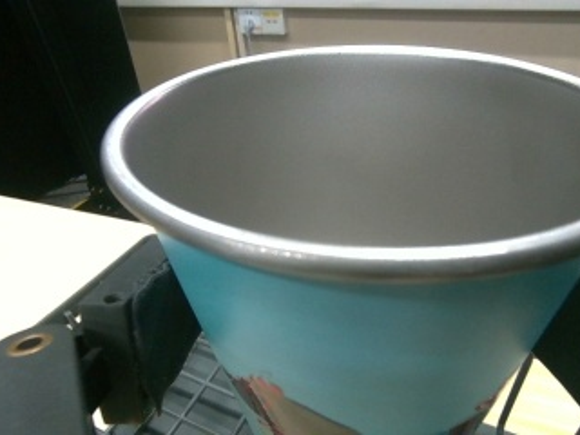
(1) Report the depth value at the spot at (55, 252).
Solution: 0.38 meters.
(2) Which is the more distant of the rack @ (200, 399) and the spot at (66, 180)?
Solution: The spot at (66, 180).
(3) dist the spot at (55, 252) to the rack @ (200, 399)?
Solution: 0.24 meters.
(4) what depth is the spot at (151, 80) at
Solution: 1.72 meters.
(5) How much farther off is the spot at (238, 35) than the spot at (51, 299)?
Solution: 1.07 meters.
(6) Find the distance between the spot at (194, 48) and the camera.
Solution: 1.53 meters.
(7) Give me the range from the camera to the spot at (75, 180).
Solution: 1.48 meters.
